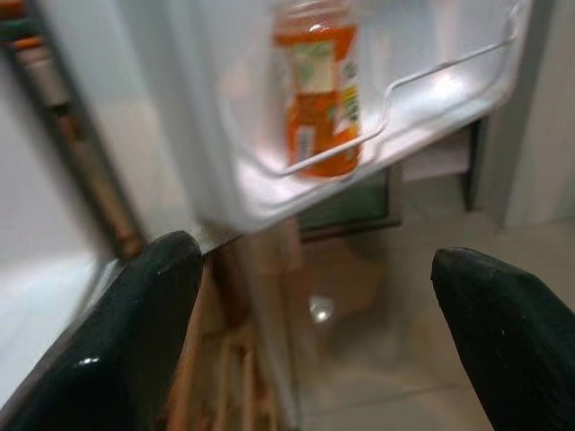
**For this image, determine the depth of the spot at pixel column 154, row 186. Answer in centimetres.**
27.8 cm.

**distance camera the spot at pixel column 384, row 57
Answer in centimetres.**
34.0 cm.

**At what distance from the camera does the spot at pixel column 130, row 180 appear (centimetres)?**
27.8 cm.

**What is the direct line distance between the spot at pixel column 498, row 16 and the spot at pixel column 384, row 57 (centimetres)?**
12.5 cm.

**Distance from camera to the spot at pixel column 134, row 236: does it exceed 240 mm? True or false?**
True.

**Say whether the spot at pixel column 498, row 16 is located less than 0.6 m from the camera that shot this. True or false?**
True.

